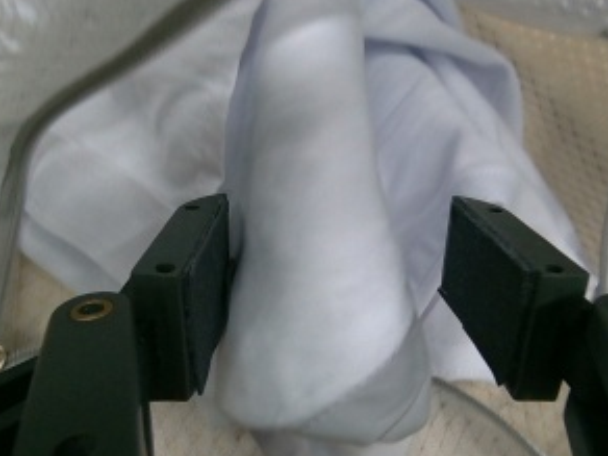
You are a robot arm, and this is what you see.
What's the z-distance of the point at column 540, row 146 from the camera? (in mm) ~198 mm
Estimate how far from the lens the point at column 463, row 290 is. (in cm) ~8.2 cm
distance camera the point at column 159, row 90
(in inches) ~6.5 in
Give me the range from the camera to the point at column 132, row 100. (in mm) ~164 mm
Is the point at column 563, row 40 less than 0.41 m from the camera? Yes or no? yes
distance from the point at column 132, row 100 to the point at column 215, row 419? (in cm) ~11.3 cm
